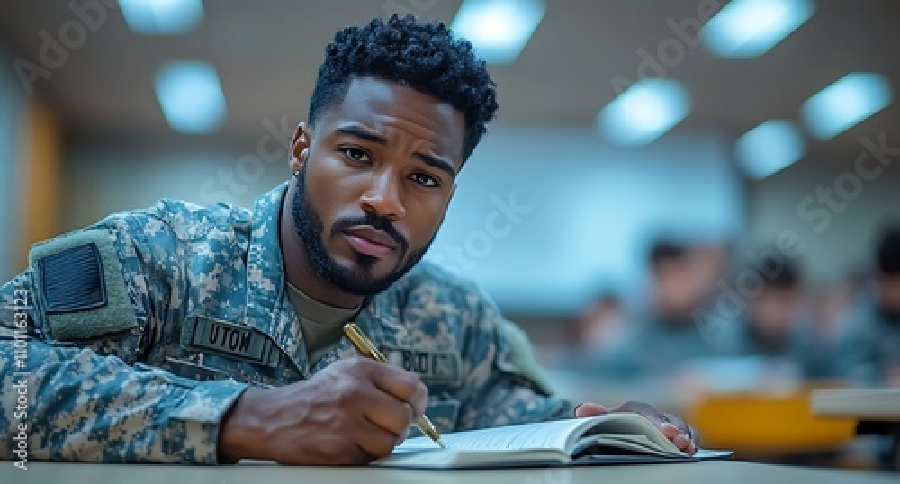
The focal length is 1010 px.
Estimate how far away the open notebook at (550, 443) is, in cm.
108.8
